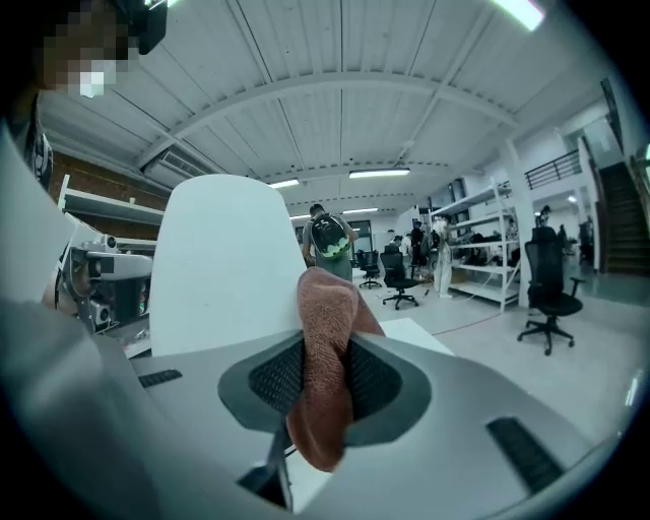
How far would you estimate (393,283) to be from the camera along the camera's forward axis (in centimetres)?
263.9

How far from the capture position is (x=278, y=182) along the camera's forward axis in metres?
2.708

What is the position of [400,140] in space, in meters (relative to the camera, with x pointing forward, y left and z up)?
(2.130, -1.274, 1.983)

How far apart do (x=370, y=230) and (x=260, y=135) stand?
154.58 inches

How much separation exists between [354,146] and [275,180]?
5.909 feet

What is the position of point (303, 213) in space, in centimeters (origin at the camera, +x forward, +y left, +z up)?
(479.0, 75.4, 134.3)

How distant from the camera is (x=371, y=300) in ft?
10.345

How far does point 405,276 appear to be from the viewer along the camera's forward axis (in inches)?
122.50

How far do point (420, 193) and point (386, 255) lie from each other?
3010 mm

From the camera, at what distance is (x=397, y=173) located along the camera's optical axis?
2.548m

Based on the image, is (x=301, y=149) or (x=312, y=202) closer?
(x=301, y=149)

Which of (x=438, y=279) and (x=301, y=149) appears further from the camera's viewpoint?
(x=438, y=279)

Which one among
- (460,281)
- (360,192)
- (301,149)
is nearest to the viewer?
(301,149)

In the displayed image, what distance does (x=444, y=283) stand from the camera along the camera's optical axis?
2.575m

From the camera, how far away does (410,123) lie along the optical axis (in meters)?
1.695

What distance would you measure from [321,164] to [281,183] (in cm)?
89.6

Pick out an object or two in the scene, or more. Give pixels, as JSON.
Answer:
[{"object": "shade", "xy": [218, 269]}, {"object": "cloth", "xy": [326, 351]}]

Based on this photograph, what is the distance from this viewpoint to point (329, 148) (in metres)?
2.373
